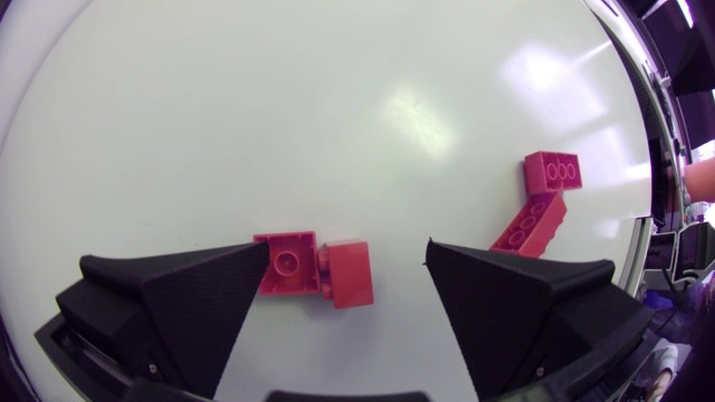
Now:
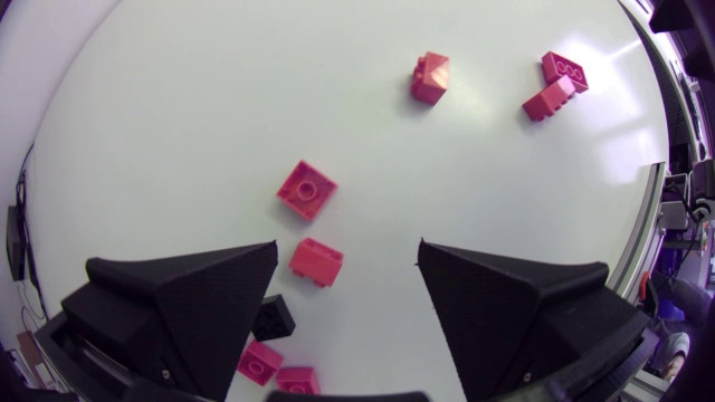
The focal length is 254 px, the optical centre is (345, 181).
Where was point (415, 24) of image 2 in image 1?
[327, 148]
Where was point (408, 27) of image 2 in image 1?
[315, 157]
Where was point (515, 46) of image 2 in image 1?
[488, 146]
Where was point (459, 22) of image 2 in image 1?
[402, 127]
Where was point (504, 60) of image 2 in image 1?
[469, 182]
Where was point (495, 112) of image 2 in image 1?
hidden
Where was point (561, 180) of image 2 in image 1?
hidden
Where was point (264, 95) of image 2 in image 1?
hidden
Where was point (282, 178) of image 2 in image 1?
hidden
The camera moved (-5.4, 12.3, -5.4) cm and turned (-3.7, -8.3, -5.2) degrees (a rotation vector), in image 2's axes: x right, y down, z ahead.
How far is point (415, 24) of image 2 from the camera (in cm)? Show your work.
Same point in image 1: (327, 148)
Lens distortion: too large to triangulate
Depth ≈ 20.7 cm
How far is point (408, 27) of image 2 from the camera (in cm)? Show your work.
Same point in image 1: (315, 157)
Lens distortion: too large to triangulate
Depth ≈ 20.6 cm
